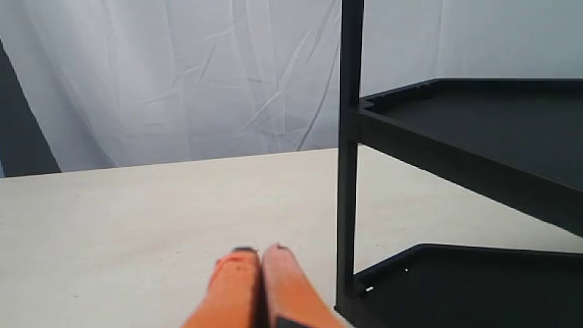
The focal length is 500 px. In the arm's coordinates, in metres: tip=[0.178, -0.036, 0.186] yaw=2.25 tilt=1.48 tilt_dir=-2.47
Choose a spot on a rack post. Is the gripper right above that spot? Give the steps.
Rack post: at (349, 130)
Spot straight below the gripper: below the picture
Offset right in the picture ≈ 0.064 m
Offset up in the picture ≈ 0.223 m
Picture right, in the arm's axes = (cos(yaw), sin(yaw)) = (cos(2.25), sin(2.25)) = (-0.628, 0.778)
Picture up, in the arm's axes = (-sin(yaw), cos(yaw)) = (-0.778, -0.628)
Move = offset right × picture right + offset up × picture up = 0.064 × (-0.628, 0.778) + 0.223 × (-0.778, -0.628) = (-0.214, -0.090) m
Target = tip + move = (0.178, -0.036) + (-0.214, -0.090) = (-0.036, -0.126) m
Length of the move = √((-0.214)² + (-0.090)²) = 0.232 m
Lined up (within 0.02 m)? 0.232 ≥ 0.02, so no
